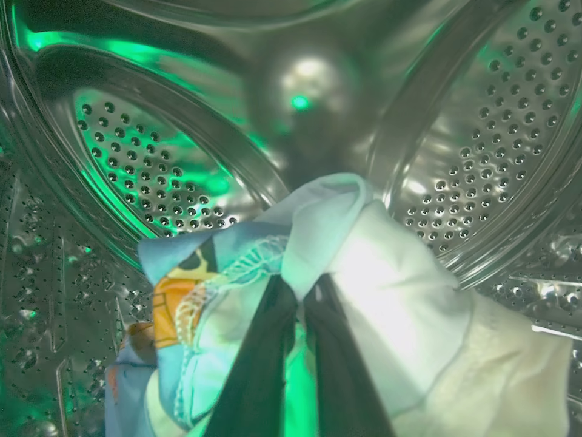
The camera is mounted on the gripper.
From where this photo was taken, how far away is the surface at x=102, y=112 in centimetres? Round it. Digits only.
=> 29
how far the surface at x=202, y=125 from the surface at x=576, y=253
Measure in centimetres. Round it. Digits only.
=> 35
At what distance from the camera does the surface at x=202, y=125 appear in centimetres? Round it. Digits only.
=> 28
